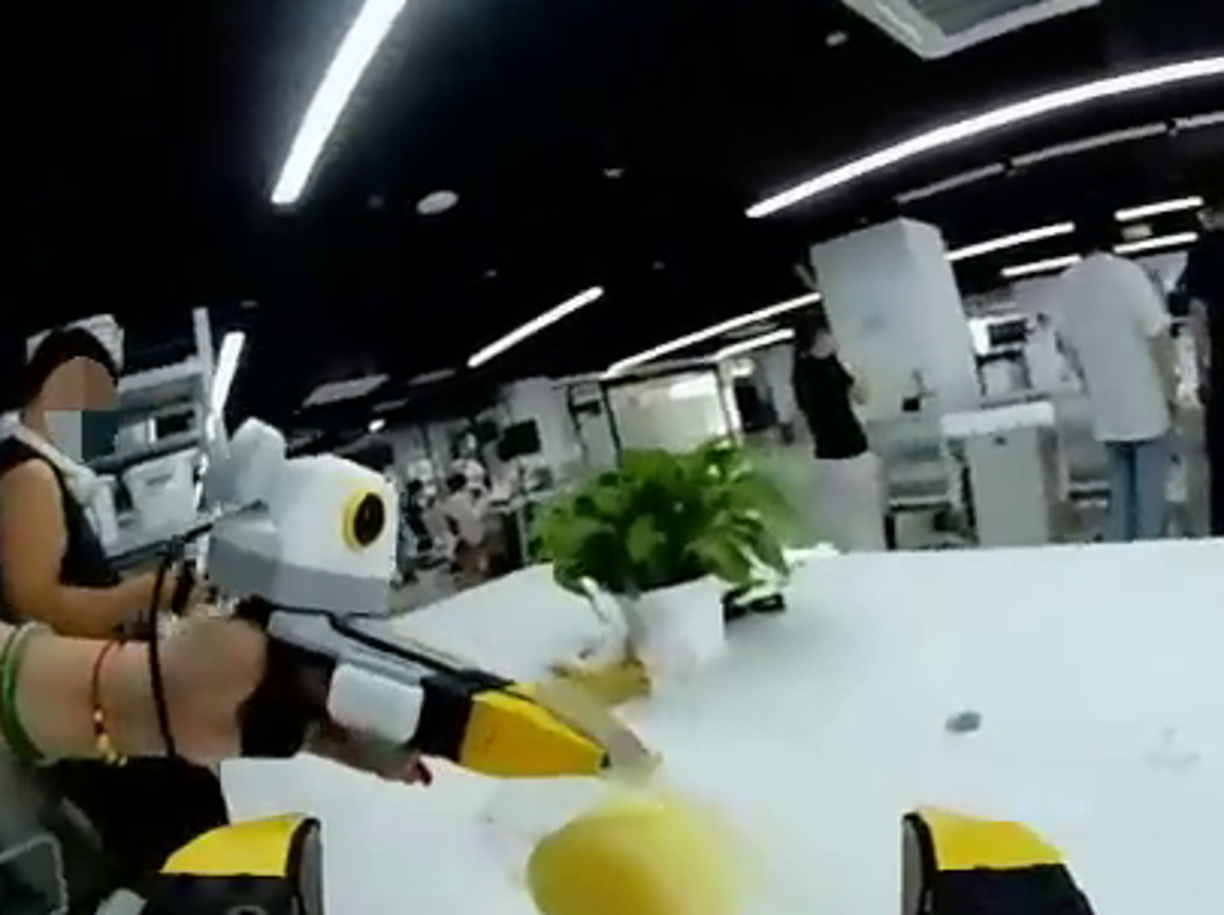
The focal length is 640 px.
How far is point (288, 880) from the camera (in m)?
0.080
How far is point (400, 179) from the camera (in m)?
2.913
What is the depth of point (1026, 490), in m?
2.717
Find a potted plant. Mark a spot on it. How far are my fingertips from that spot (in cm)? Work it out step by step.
Where the fingertips would meet: pixel (663, 806), depth ≈ 12.8 cm
Potted plant: pixel (672, 526), depth ≈ 85.1 cm
Forward = object depth − fingertip depth = 85.1 − 12.8 = 72.3 cm
Right of the fingertips ≈ 7.1 cm
Down from the fingertips ≈ -8.1 cm
Straight-line distance = √(forward² + right² + down²) = √(72.3² + 7.1² + (-8.1)²) = 73.1 cm
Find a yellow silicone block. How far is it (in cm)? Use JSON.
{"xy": [639, 886], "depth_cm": 19.5}
